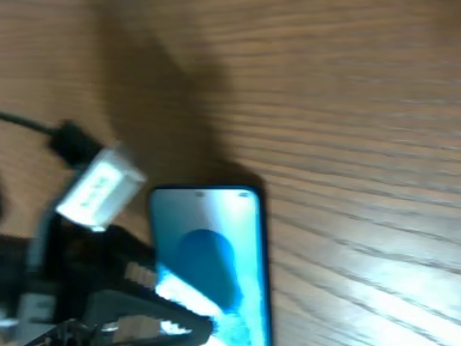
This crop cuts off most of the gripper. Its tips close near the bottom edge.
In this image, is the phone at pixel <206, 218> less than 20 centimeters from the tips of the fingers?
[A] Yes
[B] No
[A] Yes
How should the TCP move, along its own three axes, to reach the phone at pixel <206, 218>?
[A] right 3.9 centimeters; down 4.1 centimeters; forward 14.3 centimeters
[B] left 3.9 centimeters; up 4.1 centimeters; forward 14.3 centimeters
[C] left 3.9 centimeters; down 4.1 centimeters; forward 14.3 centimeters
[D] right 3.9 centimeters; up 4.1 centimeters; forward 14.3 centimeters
[C] left 3.9 centimeters; down 4.1 centimeters; forward 14.3 centimeters
